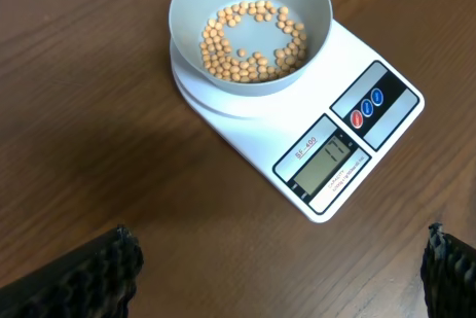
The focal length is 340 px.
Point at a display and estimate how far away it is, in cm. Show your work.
Location: (333, 153)
Opposite edges: (302, 186), (342, 143)
Span in pixels = √((342 − 302)² + (186 − 143)²) = 59 px
Actual span ≈ 5.1 cm
Distance from the camera = focal length × actual span / span in pixels = 340 × 5.1 / 59 = 29.4 cm
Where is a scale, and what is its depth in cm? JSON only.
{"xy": [315, 133], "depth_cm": 28.2}
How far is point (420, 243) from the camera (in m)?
0.28
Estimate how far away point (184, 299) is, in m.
0.26
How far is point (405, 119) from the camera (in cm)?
29.6
